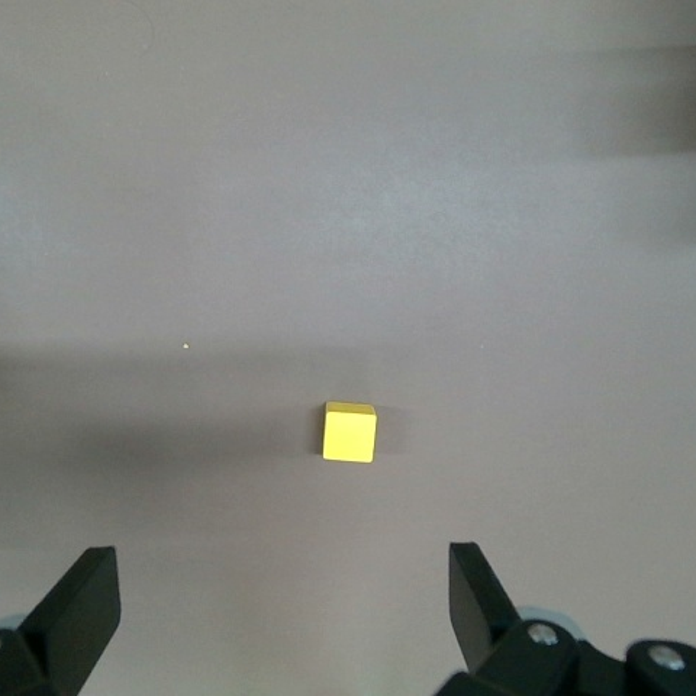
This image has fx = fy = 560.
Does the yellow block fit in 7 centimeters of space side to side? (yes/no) Yes.
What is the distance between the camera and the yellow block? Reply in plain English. About 54.9 centimeters.
